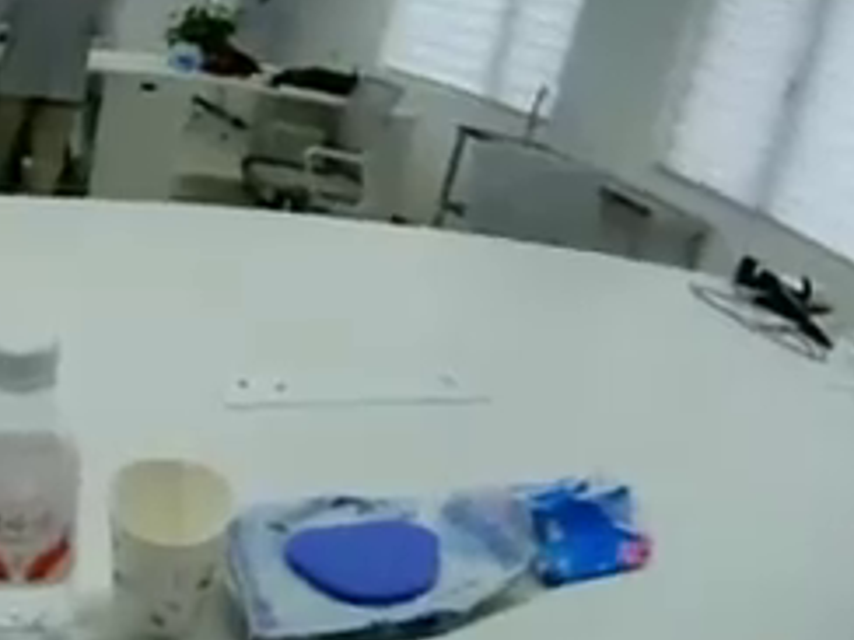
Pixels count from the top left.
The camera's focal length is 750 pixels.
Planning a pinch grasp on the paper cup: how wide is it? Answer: 5.5 cm
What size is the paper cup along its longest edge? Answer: 9.8 cm
